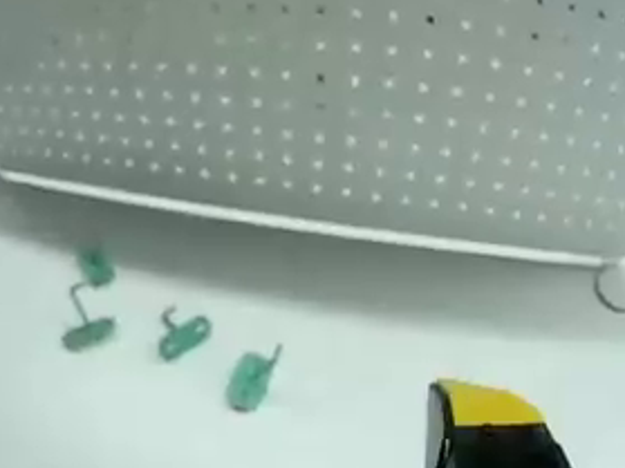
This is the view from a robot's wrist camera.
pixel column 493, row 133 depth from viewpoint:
35 centimetres
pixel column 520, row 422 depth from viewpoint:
9 centimetres
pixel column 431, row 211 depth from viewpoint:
41 centimetres
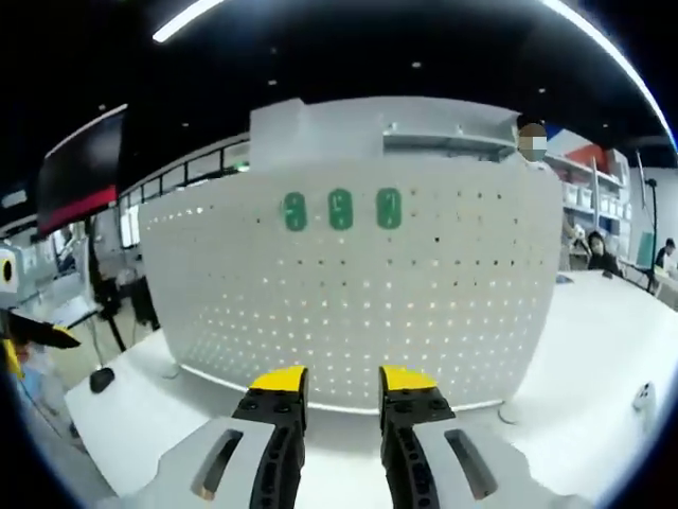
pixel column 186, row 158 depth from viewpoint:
339 centimetres
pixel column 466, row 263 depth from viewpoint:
23 centimetres
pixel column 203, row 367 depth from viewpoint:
36 centimetres
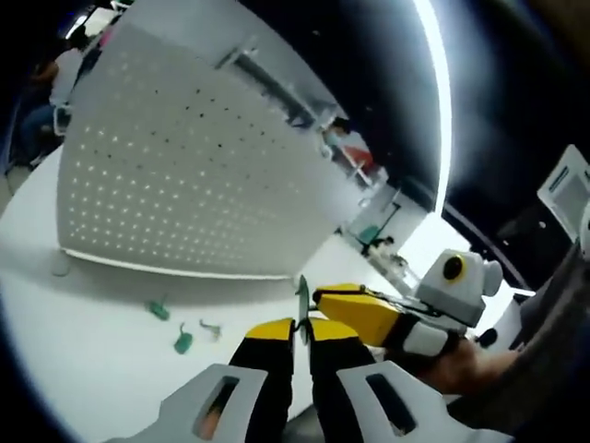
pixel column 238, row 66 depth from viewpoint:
177 centimetres
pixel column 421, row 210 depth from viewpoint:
445 centimetres
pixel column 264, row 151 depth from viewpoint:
32 centimetres
